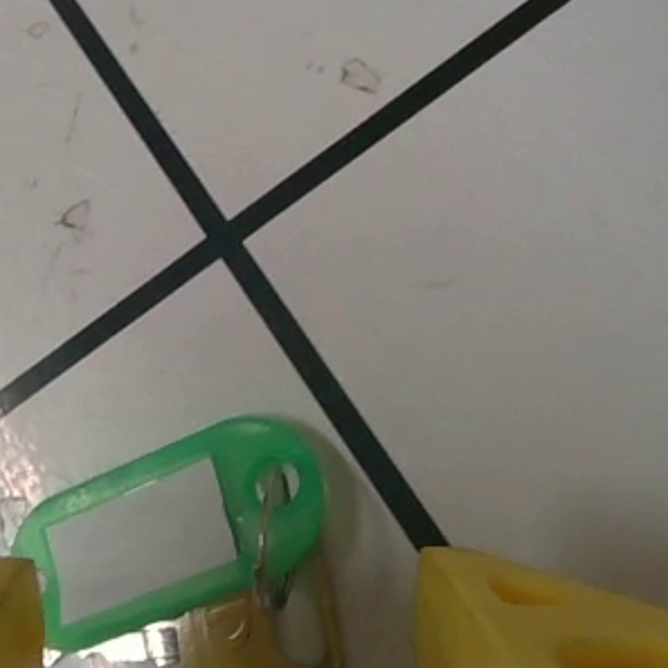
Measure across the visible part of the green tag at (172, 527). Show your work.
Real span ≈ 2.2 cm
Edge pixels: (144, 458), (203, 604)
Span in pixels = √((203 - 144)² + (604 - 458)²) = 157 px
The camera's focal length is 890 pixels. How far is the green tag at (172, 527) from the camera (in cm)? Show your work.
Depth = focal length · real span / span in pixels = 890 · 2.2 / 157 = 12.5 cm
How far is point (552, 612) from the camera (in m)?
0.07
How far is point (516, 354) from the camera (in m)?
0.12
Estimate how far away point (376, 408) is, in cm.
11.9
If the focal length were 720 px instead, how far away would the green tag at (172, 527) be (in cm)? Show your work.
Depth = focal length · real span / span in pixels = 720 · 2.2 / 157 = 10.1 cm
